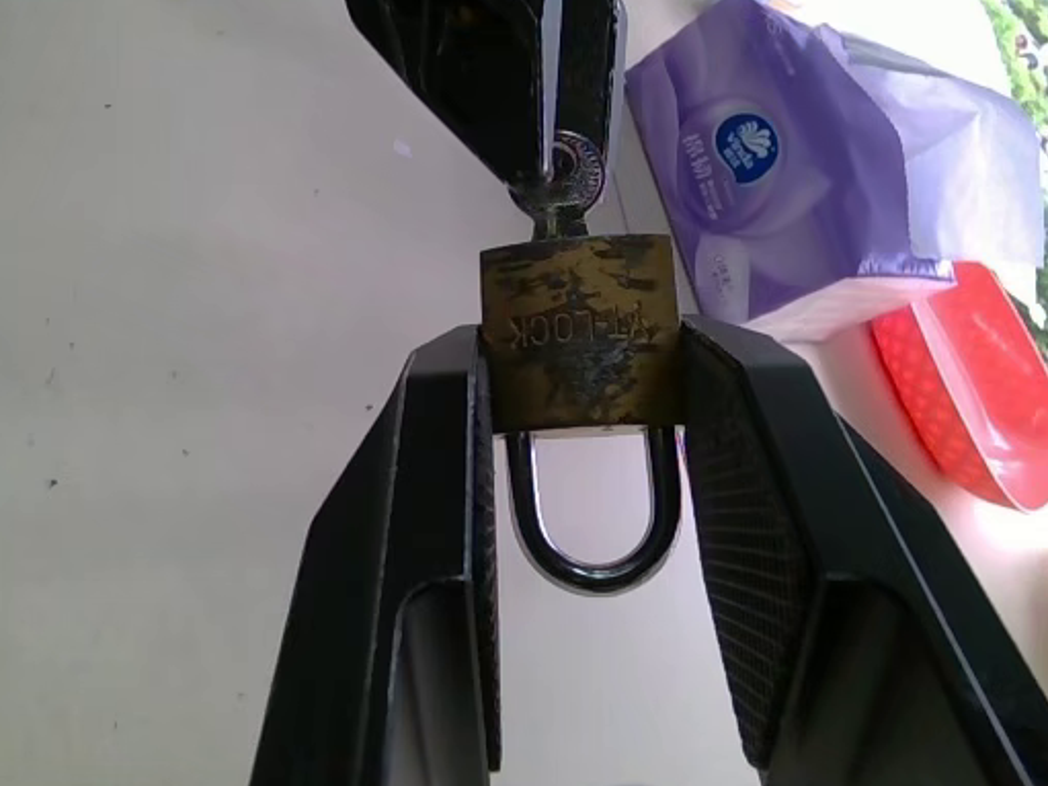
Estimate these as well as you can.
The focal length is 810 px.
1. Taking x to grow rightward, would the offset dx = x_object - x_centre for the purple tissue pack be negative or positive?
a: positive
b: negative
a
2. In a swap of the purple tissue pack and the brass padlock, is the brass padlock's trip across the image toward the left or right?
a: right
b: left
a
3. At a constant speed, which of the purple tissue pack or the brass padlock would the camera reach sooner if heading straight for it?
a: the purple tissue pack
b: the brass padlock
b
